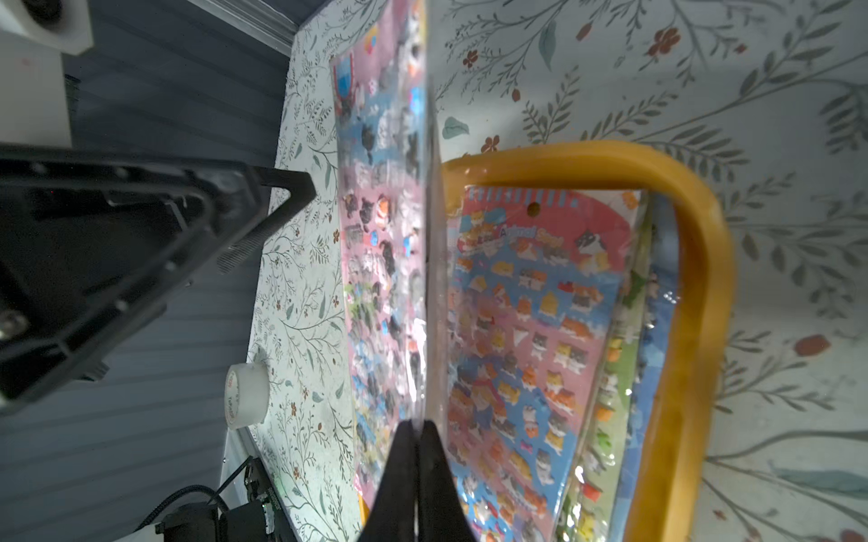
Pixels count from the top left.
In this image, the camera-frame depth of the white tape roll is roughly 497 mm.
